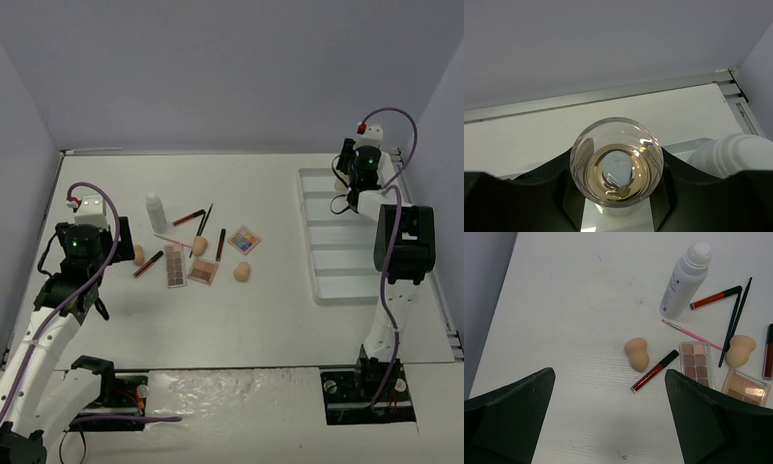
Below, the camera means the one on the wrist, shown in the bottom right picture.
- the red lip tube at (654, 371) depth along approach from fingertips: 9.6 centimetres
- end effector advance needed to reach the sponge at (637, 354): 11.2 centimetres
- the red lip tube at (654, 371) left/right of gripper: right
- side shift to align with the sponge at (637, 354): right 3.9 centimetres
